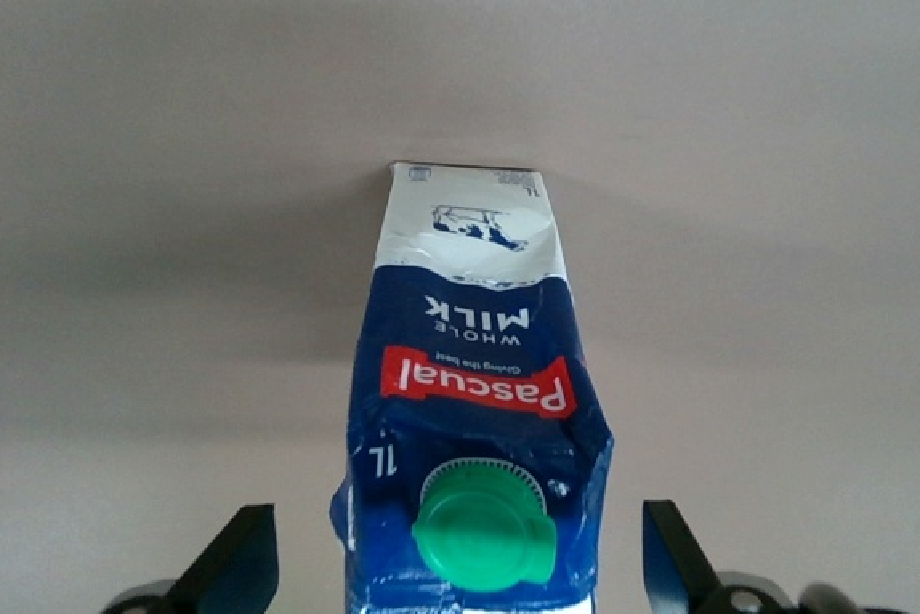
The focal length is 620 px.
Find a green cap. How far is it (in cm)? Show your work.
Location: (481, 528)
Opposite edges: (412, 525), (555, 525)
Size in pixels = 555 - 412 = 143 px
Real size: about 3.3 cm
Depth = focal length * real size / size in pixels = 620 * 3.3 / 143 = 14.3 cm
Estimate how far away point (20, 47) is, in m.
0.268
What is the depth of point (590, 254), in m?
0.342
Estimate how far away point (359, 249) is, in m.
0.328
